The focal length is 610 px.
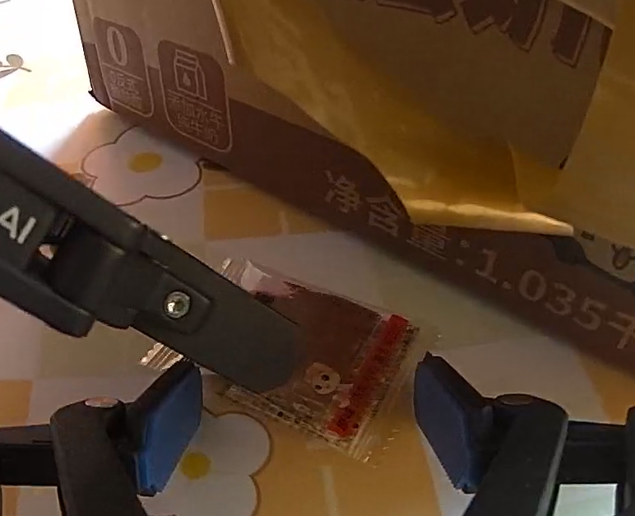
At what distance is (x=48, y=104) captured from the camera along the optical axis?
0.930 ft

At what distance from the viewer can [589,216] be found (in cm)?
8.7

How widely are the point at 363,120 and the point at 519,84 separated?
0.060m

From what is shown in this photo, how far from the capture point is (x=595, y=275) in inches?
6.08

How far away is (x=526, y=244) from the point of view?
0.538ft

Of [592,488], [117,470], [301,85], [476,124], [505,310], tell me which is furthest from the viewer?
[505,310]

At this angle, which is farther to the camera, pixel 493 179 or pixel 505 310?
pixel 505 310

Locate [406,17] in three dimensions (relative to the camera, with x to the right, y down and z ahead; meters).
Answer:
(0.023, -0.059, 0.144)

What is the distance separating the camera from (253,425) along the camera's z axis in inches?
6.43

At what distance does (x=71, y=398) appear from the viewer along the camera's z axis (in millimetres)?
168

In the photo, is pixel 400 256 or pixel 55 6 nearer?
pixel 400 256

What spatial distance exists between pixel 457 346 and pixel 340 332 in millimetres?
36

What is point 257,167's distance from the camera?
0.724 feet

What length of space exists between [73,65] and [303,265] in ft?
0.662

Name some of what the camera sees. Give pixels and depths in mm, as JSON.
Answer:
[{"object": "worktop", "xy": [373, 483], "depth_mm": 151}]

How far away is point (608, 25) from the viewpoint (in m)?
0.109

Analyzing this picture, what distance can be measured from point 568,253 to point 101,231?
11.9cm

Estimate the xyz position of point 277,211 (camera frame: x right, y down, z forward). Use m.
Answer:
(-0.015, -0.017, 0.224)
